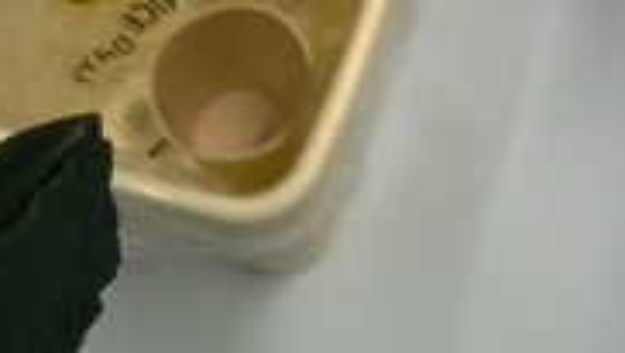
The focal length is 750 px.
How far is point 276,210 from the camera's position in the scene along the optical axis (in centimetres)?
24.4

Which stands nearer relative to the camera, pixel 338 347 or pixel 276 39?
pixel 276 39

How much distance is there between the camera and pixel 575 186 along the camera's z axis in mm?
387

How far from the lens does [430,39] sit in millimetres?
419

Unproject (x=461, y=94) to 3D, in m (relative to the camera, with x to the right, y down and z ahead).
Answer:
(0.082, -0.046, 0.408)

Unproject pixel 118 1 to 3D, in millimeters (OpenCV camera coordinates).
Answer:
(-97, -88, 372)

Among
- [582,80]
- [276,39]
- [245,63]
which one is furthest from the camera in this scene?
[582,80]

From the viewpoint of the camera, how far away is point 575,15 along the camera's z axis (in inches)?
16.33

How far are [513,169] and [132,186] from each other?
21.9 cm

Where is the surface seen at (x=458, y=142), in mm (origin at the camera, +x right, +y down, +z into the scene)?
(79, -19, 400)

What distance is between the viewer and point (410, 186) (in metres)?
0.396

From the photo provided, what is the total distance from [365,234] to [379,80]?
99mm

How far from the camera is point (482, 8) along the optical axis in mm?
421

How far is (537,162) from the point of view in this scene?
39.2 centimetres

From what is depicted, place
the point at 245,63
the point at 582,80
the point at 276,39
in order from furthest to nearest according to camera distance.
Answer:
1. the point at 582,80
2. the point at 245,63
3. the point at 276,39

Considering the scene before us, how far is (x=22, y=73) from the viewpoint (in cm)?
32.8

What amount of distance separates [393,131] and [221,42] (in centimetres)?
10.9

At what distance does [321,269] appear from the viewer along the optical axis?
387 millimetres

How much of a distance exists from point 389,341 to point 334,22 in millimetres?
163

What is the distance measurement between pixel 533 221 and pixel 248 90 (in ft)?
0.536

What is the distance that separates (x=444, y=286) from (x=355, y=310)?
4.7 cm
